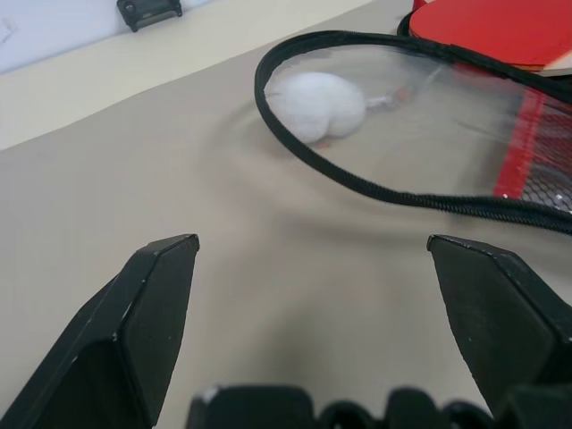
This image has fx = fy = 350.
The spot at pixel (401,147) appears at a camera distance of 0.214 m.
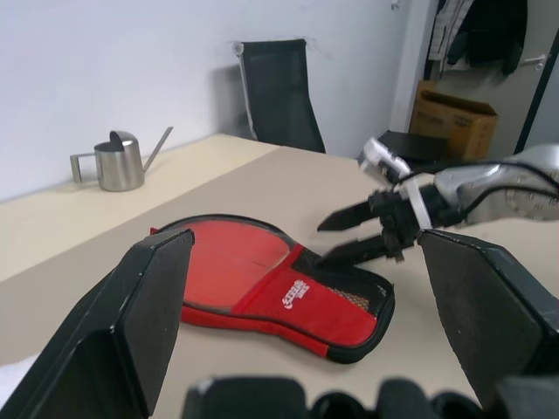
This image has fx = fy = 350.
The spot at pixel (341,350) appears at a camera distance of 0.278 m.
